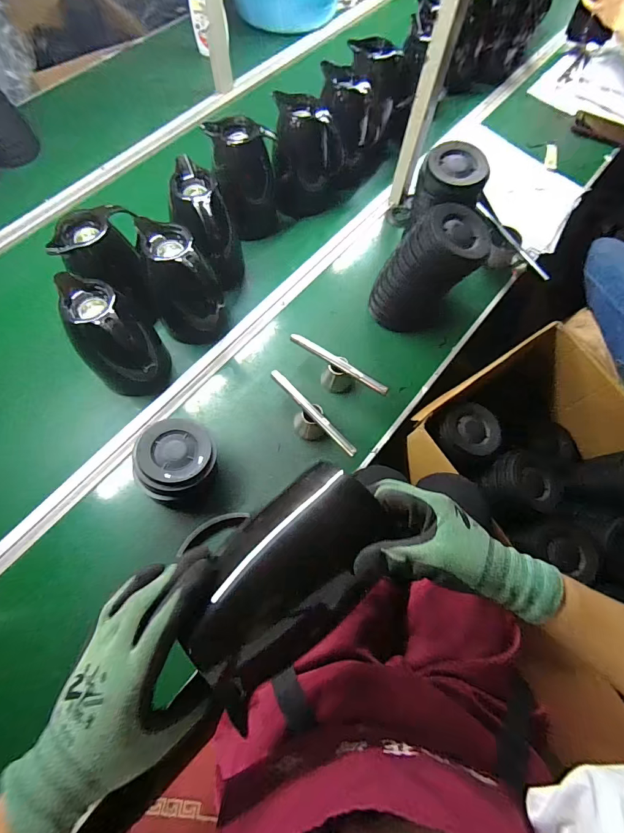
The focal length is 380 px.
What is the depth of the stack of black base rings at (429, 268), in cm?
70.5
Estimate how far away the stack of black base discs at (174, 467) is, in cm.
61.9
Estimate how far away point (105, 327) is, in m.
0.592
